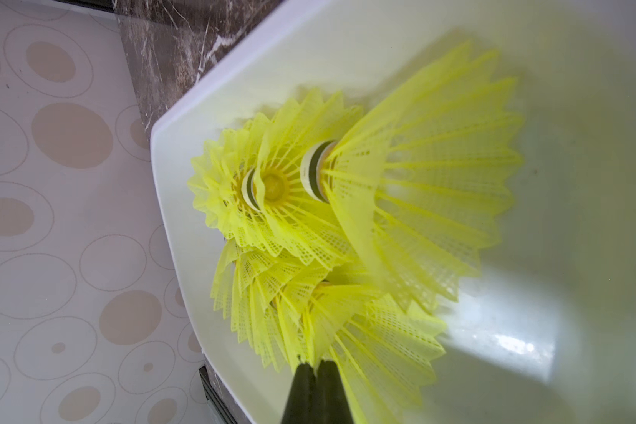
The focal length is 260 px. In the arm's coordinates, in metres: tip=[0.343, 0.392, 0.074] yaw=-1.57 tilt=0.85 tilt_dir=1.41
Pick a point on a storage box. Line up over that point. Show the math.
Storage box: at (508, 343)
Going straight down, the gripper lands at: (402, 310)
Offset right in the picture ≈ 0.043 m
Offset up in the picture ≈ 0.009 m, ignoring height (the point only appears below the landing spot because of the viewpoint)
Picture right, in the arm's axes = (cos(yaw), sin(yaw)) = (cos(-1.57), sin(-1.57)) = (0.001, -1.000)
Picture up, in the arm's axes = (-sin(yaw), cos(yaw)) = (1.000, 0.001)
Move = offset right × picture right + offset up × picture up = 0.043 × (0.001, -1.000) + 0.009 × (1.000, 0.001) = (0.009, -0.043) m
Target = tip + move = (0.343, 0.392) + (0.009, -0.043) = (0.352, 0.349) m
Distance to move = √(0.009² + (-0.043)²) = 0.044 m
Already lined up (within 0.02 m)? 0.044 ≥ 0.02, so no
